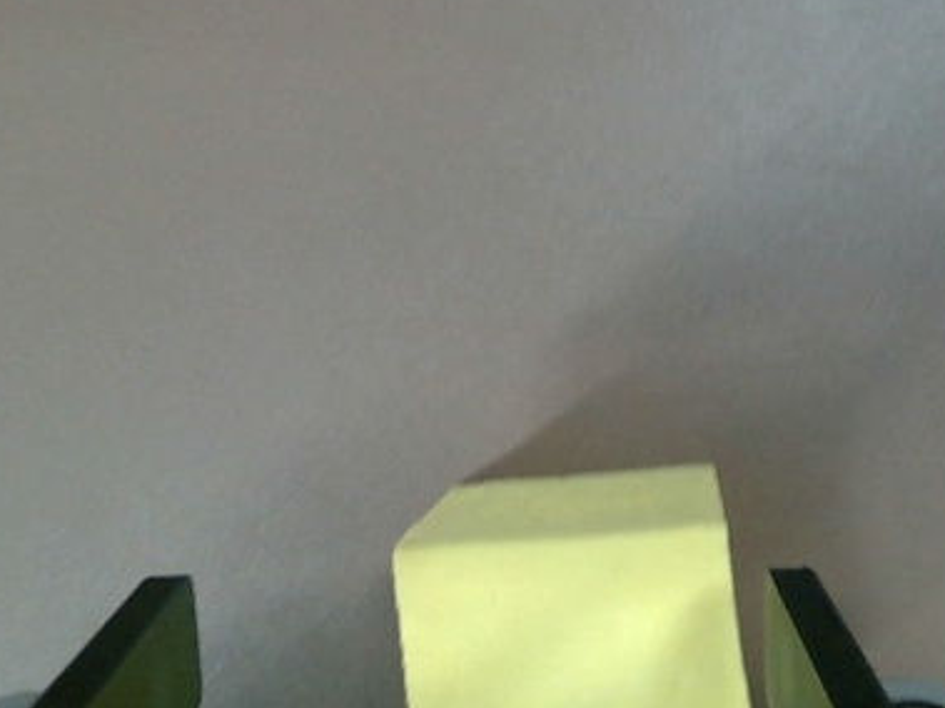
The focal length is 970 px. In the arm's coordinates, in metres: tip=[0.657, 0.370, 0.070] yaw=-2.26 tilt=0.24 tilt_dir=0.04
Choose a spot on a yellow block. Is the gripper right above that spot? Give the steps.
Yellow block: pixel (569, 651)
Going straight down, the gripper lands at: (505, 557)
Error right in the image ≈ 0.012 m
Error up in the image ≈ -0.017 m
Image right, in the arm's axes = (cos(yaw), sin(yaw)) = (cos(-2.26), sin(-2.26)) = (-0.636, -0.772)
Image up, in the arm's axes = (-sin(yaw), cos(yaw)) = (0.772, -0.636)
Move = error right × image right + error up × image up = 0.012 × (-0.636, -0.772) + (-0.017) × (0.772, -0.636) = (-0.021, 0.002) m
New position = tip + move = (0.657, 0.370) + (-0.021, 0.002) = (0.636, 0.372) m
Distance to move = √((-0.021)² + 0.002²) = 0.021 m
Lined up (within 0.02 m)? 0.021 ≥ 0.02, so no
